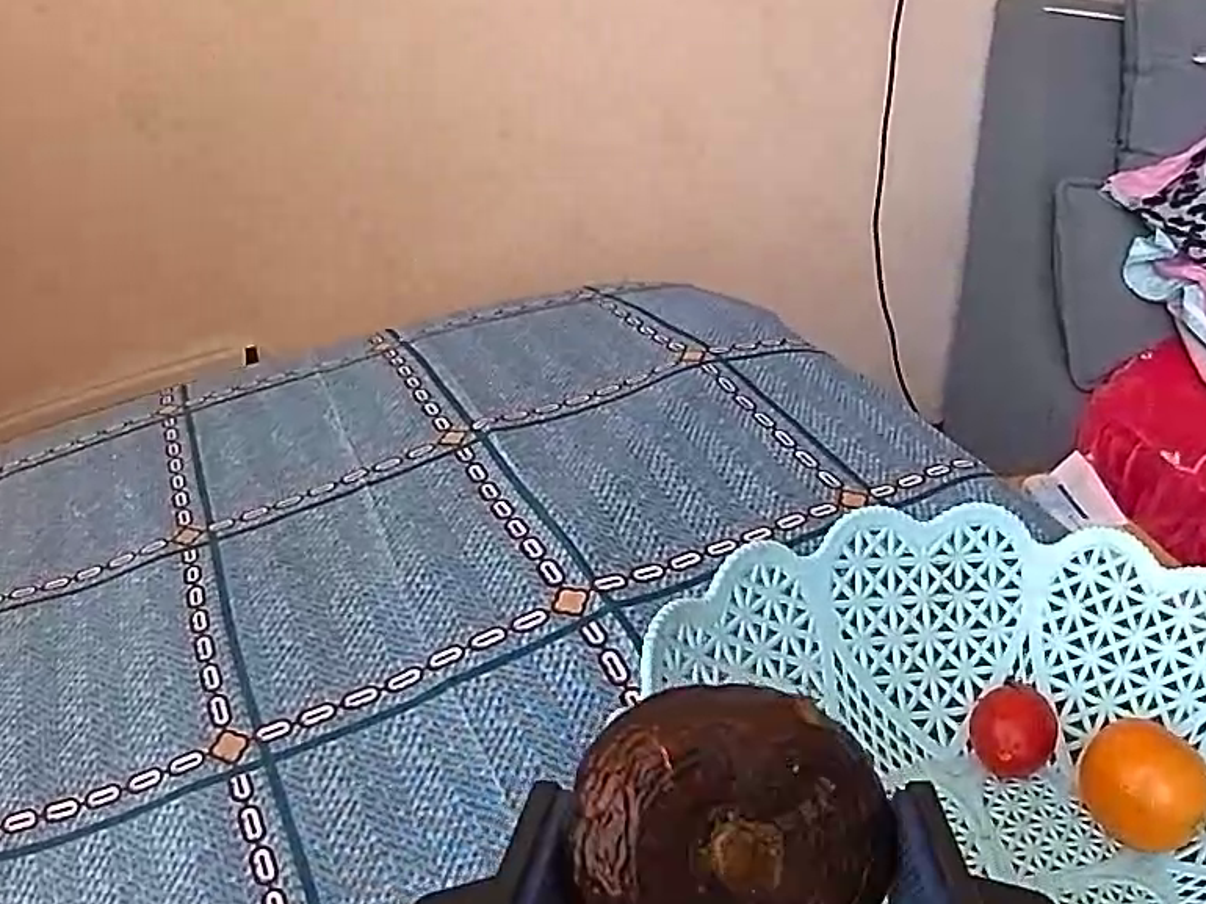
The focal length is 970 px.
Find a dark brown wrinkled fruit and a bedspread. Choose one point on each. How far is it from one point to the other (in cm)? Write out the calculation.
Dark brown wrinkled fruit: pixel (732, 840), depth ≈ 10.4 cm
Bedspread: pixel (122, 719), depth ≈ 28.1 cm
Difference across the image ≈ 20.7 cm
Depth difference = 28.1 - 10.4 = 17.7 cm
Straight-line distance = sqrt(difference across the image^2 + depth difference^2) = sqrt(20.7^2 + 17.7^2) = 27.2 cm
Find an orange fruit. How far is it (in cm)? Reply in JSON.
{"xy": [1148, 790], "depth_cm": 24.2}
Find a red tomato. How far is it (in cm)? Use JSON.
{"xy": [1011, 719], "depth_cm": 27.2}
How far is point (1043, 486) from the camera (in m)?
1.162
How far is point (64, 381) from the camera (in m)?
0.943
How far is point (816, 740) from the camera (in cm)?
11.0
